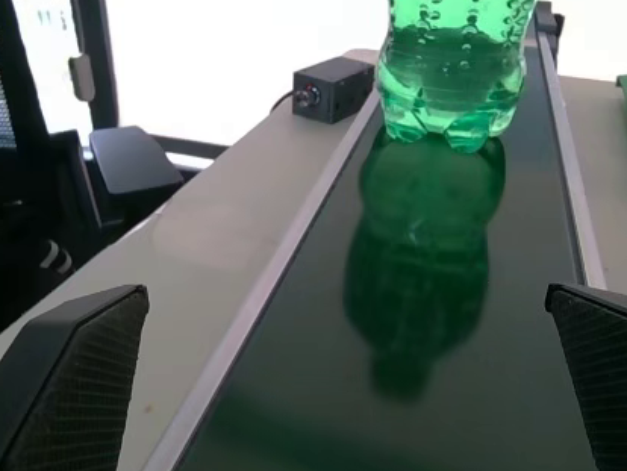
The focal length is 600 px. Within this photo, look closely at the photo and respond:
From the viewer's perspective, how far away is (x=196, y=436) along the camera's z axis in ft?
0.384

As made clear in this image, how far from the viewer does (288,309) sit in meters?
0.154

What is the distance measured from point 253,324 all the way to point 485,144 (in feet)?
0.518

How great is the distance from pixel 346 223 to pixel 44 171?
72.9 cm

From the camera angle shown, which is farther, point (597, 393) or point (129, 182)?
point (129, 182)

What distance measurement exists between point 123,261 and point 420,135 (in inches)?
6.22

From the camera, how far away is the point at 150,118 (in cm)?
104.3

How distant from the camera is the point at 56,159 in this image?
0.791m

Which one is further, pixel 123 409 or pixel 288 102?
pixel 288 102

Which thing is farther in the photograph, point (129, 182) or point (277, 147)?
point (129, 182)

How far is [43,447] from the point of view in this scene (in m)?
0.062

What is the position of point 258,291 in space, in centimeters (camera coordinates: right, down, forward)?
(-1.5, 1.5, 16.1)

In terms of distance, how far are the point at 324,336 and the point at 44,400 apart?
88mm

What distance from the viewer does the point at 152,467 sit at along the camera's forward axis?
0.111m

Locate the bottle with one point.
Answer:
(464, 24)

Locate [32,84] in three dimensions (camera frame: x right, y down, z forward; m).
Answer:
(-0.380, -0.205, 0.794)

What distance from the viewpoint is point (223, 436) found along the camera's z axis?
117 mm

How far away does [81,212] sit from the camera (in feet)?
2.604
